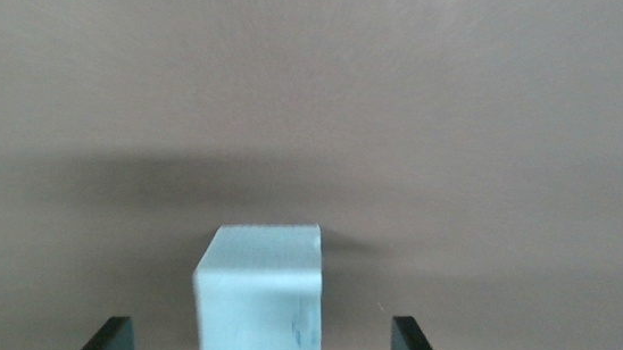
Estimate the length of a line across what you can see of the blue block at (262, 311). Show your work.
Physical size ≈ 4.4 cm
Edge pixels: (197, 311), (321, 311)
Apparent size = 321 - 197 = 124 px
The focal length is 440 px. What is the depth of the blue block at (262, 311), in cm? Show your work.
Depth = focal length * physical size / apparent size = 440 * 4.4 / 124 = 15.6 cm
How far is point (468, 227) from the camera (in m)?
0.230
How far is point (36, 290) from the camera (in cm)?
25.4
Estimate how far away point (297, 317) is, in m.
0.154
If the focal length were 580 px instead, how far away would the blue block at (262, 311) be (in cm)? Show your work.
Depth = focal length * physical size / apparent size = 580 * 4.4 / 124 = 20.6 cm
